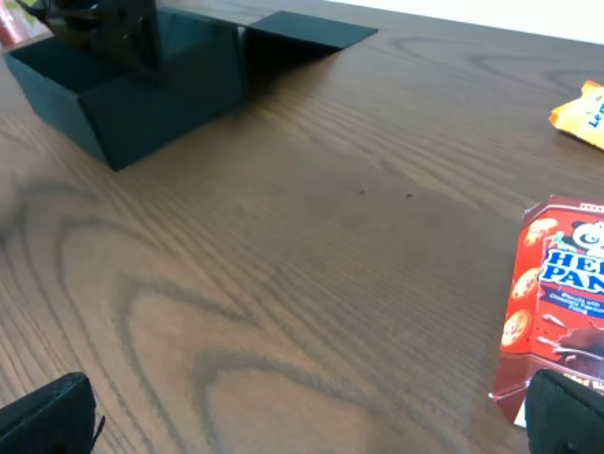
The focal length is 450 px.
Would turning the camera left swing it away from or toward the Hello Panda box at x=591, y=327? Away from.
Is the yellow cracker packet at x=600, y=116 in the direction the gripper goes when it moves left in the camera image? No.
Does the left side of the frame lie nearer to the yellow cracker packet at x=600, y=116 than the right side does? No.
